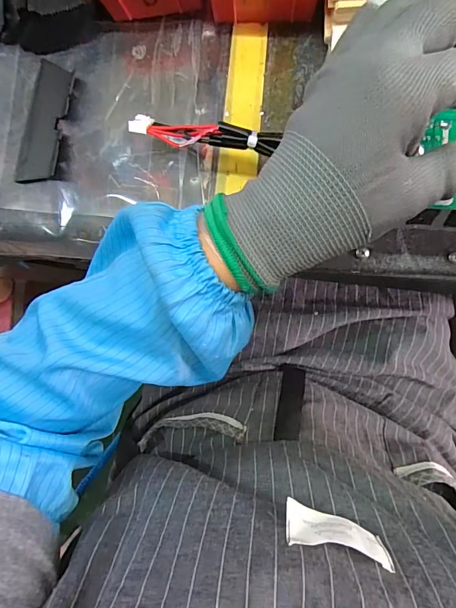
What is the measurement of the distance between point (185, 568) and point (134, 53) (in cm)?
37.9

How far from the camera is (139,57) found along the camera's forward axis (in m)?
0.334

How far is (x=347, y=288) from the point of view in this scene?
0.462 metres

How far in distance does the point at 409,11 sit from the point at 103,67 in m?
0.266

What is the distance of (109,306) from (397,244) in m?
0.228

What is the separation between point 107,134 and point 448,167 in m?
0.273

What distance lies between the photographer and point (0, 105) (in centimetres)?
34.5

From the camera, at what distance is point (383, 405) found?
431mm

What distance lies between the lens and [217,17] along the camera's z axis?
0.313 m

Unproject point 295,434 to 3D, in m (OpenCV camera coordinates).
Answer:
(0.061, 0.117, 0.346)

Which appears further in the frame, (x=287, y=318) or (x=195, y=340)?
(x=287, y=318)

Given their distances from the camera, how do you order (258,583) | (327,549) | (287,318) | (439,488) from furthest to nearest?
(287,318)
(439,488)
(327,549)
(258,583)

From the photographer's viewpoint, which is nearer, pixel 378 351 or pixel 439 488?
pixel 439 488

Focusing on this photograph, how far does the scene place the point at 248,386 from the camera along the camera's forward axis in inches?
16.02

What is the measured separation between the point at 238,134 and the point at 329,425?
0.877ft

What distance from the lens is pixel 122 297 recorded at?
0.214m

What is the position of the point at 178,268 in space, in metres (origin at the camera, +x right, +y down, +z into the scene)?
(-0.025, -0.018, 0.192)

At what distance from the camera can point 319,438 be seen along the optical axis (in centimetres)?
34.5

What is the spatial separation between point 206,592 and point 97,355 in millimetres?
127

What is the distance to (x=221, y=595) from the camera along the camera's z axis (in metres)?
0.161

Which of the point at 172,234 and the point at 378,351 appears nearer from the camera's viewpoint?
the point at 172,234

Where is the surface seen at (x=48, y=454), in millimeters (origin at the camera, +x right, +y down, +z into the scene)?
(-108, 91, 232)

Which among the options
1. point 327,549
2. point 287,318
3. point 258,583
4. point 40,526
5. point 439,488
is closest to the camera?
point 258,583
